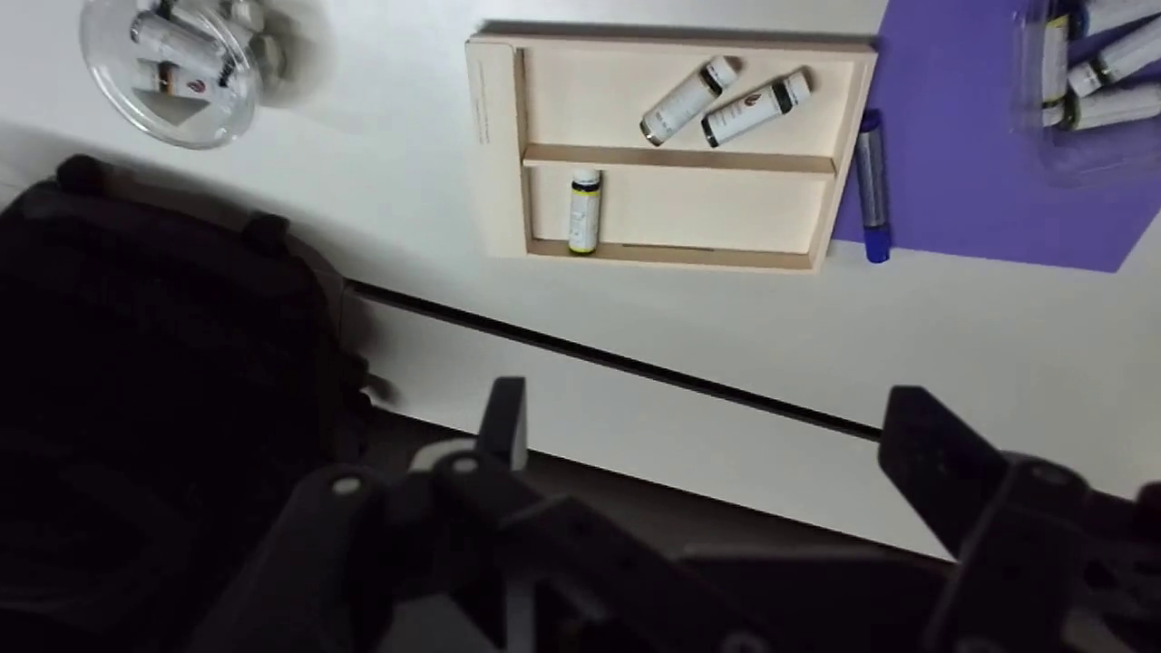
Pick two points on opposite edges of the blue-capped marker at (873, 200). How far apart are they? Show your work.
Actual size ~ 12.8 cm
Endpoints: (866, 110), (878, 263)
Apparent size = sqrt((878 - 866)**2 + (263 - 110)**2) = 153 px
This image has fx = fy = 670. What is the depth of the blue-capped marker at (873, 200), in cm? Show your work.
Distance = focal length * actual size / apparent size = 670 * 12.8 / 153 = 56.1 cm
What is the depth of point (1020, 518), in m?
0.10
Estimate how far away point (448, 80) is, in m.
0.52
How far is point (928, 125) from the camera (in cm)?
50.3
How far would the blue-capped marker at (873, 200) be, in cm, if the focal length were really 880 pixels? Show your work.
Distance = focal length * actual size / apparent size = 880 * 12.8 / 153 = 73.6 cm
